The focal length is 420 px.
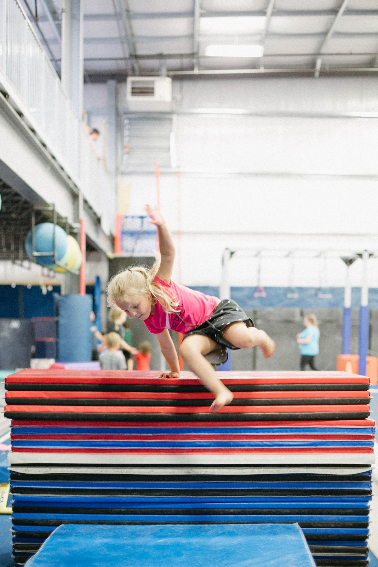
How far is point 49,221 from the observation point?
5.88 metres

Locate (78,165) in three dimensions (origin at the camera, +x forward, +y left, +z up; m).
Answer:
(6.09, 1.61, 1.71)

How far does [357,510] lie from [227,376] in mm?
786

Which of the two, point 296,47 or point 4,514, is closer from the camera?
point 4,514

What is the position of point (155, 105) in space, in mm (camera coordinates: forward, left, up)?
(9586, 767, 4059)

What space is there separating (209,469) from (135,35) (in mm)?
9319

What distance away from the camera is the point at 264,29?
8523 mm

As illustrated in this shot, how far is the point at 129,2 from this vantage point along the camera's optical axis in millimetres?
7773

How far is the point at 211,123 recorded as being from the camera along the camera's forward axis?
10.0m

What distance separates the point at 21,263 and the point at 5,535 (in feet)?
15.2

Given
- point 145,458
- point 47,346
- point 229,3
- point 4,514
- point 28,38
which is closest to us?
point 145,458

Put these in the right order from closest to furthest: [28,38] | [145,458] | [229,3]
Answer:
[145,458]
[28,38]
[229,3]

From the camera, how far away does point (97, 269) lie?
1013 cm

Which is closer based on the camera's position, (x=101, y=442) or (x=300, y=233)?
(x=101, y=442)

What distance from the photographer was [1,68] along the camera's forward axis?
3303mm

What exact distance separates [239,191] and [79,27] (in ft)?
16.4

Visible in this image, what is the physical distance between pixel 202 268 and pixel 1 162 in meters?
6.73

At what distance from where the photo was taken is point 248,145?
1007cm

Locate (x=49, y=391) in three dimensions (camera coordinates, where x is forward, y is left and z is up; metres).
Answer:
(1.83, 0.61, -0.47)

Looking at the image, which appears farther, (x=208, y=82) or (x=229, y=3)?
(x=208, y=82)

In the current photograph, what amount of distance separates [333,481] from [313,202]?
9052 mm

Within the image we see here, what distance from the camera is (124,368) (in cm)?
420

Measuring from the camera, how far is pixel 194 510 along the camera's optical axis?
1.79 meters
